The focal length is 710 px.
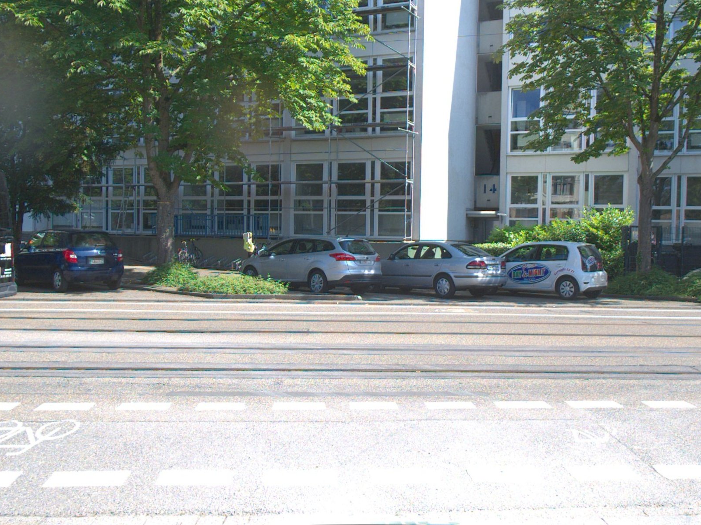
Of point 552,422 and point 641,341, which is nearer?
point 552,422

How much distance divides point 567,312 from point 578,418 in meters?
9.31

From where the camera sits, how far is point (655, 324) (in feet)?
42.9

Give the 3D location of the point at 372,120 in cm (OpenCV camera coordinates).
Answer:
(82, -515, 2697)

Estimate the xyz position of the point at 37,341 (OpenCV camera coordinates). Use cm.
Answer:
(-439, 105, 1004)

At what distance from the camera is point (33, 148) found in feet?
71.9

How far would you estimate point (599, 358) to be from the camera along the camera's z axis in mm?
9248

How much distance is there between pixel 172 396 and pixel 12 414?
1.40 meters

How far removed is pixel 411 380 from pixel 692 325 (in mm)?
7690

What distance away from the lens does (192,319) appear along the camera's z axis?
41.8 feet

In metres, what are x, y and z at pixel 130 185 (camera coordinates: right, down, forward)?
(-10.40, -3.47, 33.70)

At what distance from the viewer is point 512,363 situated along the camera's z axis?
877cm

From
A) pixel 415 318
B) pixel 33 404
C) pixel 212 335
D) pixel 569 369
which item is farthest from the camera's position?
pixel 415 318

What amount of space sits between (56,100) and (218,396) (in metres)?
15.3

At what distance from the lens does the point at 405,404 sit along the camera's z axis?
267 inches

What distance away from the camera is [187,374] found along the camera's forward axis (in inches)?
315

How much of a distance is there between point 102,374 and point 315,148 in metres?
20.9

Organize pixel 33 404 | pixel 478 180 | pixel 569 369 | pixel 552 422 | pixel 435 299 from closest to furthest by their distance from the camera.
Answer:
pixel 552 422, pixel 33 404, pixel 569 369, pixel 435 299, pixel 478 180

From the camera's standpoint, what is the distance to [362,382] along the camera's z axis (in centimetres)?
772

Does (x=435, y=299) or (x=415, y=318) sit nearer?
(x=415, y=318)

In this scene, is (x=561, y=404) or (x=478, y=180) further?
(x=478, y=180)

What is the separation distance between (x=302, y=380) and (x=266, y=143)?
870 inches

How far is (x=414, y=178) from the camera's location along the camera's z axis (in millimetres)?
26244
